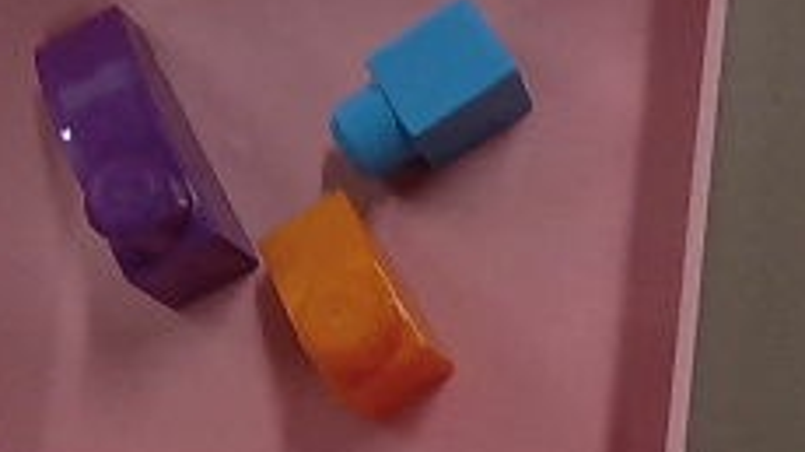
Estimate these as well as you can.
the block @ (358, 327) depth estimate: 18 inches
